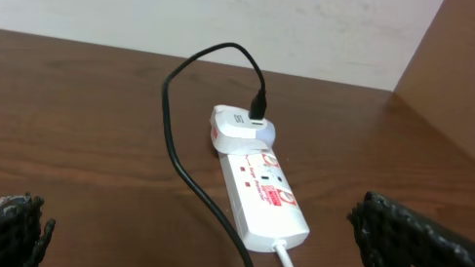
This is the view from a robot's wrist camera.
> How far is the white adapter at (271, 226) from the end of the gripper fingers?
Close to 199 mm.
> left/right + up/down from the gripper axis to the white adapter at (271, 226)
You'd move 67 mm to the right and 132 mm down.
